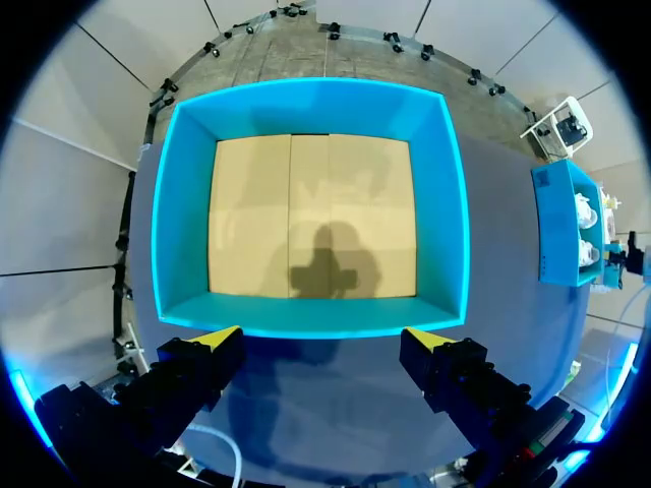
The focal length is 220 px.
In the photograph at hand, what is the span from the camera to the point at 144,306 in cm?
33.9

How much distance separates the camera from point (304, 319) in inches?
9.37

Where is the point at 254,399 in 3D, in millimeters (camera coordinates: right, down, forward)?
(-139, 302, 341)

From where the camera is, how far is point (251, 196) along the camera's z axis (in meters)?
0.337

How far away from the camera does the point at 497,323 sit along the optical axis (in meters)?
0.346

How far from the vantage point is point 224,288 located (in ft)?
1.106

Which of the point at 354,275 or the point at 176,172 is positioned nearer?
the point at 176,172

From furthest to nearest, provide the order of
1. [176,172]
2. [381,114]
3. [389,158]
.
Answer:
[389,158]
[381,114]
[176,172]

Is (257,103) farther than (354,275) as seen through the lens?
No

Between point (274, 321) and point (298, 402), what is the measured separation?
24.6cm

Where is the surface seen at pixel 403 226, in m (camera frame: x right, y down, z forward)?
(0.132, -0.038, 0.339)

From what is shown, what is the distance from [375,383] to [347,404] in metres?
0.072

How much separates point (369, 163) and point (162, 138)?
1640 millimetres

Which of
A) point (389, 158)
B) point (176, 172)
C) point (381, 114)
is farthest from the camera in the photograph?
point (389, 158)

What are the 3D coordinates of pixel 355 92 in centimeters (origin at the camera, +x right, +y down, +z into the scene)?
(4.1, -20.4, 22.3)

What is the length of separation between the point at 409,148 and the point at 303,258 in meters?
0.271

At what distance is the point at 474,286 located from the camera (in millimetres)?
345

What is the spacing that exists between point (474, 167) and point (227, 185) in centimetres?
48.6

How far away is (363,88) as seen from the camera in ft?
0.707

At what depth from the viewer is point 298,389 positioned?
13.46 inches

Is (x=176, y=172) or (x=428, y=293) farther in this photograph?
(x=428, y=293)

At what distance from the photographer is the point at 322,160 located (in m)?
0.337

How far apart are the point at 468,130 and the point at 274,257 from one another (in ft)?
5.384
